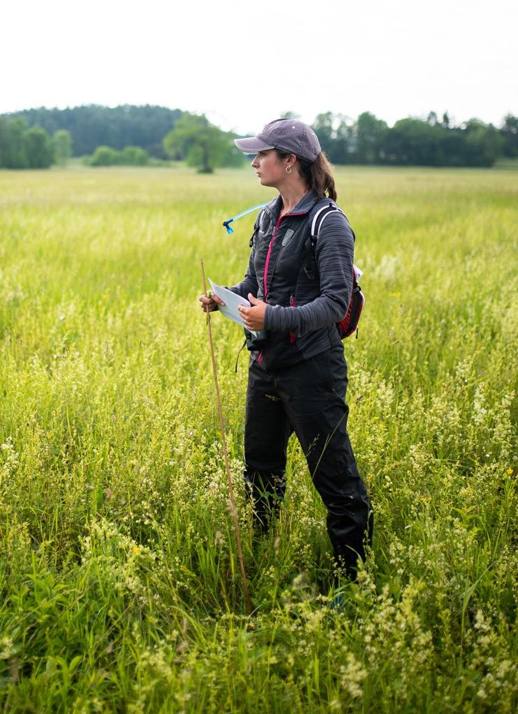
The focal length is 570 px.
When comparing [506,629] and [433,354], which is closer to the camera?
[506,629]

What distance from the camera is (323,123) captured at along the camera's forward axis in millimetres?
70375

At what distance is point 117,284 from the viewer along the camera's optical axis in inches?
262

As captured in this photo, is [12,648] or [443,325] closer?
[12,648]

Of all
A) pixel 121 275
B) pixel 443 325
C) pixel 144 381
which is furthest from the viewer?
pixel 121 275

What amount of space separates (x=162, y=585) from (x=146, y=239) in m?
7.26

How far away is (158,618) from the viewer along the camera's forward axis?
7.10 ft

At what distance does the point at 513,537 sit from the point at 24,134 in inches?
3394

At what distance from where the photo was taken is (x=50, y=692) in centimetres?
179

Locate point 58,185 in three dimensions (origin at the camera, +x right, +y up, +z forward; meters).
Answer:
(-7.91, 6.78, 22.56)

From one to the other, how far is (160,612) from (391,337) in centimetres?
305

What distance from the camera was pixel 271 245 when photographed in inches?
91.0

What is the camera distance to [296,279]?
226 centimetres

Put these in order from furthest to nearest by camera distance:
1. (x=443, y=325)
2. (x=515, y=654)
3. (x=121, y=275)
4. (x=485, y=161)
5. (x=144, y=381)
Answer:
(x=485, y=161) > (x=121, y=275) > (x=443, y=325) > (x=144, y=381) > (x=515, y=654)

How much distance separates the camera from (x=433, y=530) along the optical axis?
94.0 inches

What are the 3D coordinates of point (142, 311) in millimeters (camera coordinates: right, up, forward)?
(-1064, 416, 5191)

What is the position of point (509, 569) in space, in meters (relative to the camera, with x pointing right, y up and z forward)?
(0.97, -0.83, 2.21)

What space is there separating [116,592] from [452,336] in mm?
3695

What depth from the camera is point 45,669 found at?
76.4 inches

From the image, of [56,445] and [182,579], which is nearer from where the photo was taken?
[182,579]

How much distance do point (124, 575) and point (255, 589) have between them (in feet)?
1.90

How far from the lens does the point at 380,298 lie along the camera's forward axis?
5992 millimetres

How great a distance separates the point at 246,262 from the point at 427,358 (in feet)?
14.0
